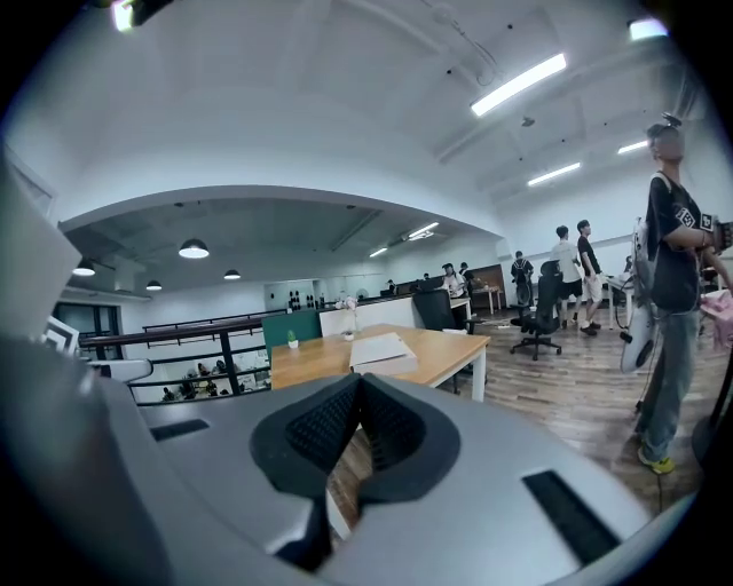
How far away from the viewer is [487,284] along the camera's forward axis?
16.011ft

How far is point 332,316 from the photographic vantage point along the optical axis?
1.422 meters

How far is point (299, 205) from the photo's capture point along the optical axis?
3.931m

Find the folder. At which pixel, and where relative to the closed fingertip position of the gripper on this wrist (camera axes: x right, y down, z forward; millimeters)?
[383, 349], offset (85, 202, 591)

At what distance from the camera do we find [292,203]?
12.366 ft

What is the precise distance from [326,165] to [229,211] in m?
3.355

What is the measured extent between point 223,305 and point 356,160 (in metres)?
6.156

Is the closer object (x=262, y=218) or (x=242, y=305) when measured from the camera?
(x=262, y=218)

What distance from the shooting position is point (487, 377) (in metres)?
1.528

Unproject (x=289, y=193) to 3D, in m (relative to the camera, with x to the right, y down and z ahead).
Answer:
(-0.738, -0.934, 1.499)

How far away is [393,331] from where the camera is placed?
4.180ft

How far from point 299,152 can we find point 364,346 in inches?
78.12

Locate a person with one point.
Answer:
(669, 275)

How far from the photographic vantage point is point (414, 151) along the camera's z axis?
2.456 m

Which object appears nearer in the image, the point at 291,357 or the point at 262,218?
the point at 291,357

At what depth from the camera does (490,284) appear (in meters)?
4.785

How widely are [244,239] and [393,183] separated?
5.170 m

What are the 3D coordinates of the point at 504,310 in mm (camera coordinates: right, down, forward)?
(4117, 646, 4248)

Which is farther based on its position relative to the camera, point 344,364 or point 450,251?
point 450,251
